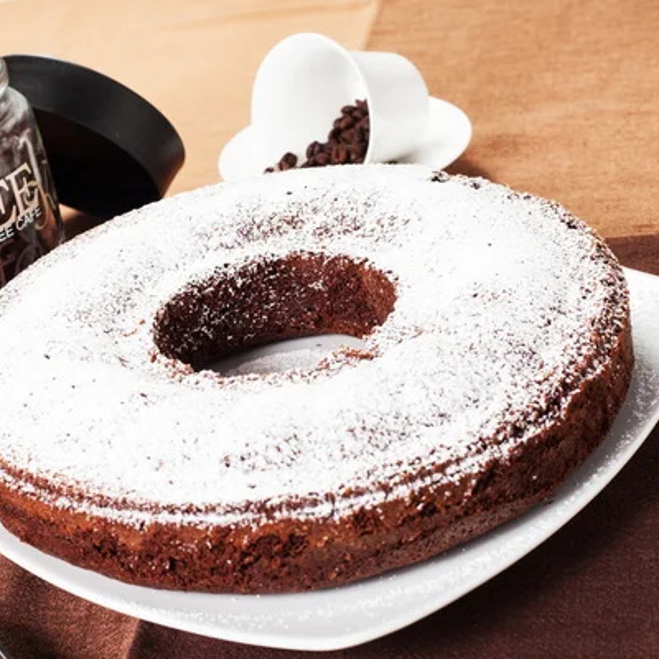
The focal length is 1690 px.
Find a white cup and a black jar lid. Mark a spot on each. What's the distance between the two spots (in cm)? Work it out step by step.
White cup: at (325, 91), depth: about 81.7 cm
Black jar lid: at (98, 135), depth: about 76.9 cm
Offset in the image plane: about 11.1 cm
Depth offset = 81.7 - 76.9 = 4.8 cm
Total distance = sqrt(offset in the image plane^2 + depth offset^2) = sqrt(11.1^2 + 4.8^2) = 12.1 cm
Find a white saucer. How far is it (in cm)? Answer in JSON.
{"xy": [427, 152], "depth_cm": 79.4}
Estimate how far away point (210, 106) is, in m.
0.933
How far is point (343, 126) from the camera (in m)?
0.801
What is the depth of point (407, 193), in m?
0.663
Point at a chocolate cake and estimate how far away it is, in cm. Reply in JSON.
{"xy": [312, 437], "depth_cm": 56.1}
